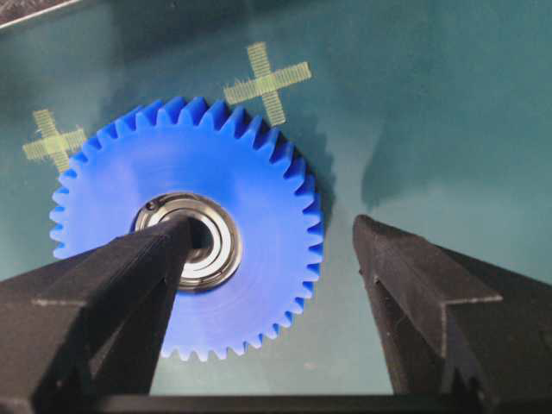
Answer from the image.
> I'd like the distance from the camera to the surface at (217, 240).
172 mm.
> Compute the depth of the surface at (327, 228) in camera coordinates.
186 mm.
> Say which is nearer to the lens: the surface at (417, 94) or the surface at (542, 326).
The surface at (542, 326).
> Judge whether the surface at (513, 245) lies more than 300 mm away from the camera. Reply YES or NO.
NO.
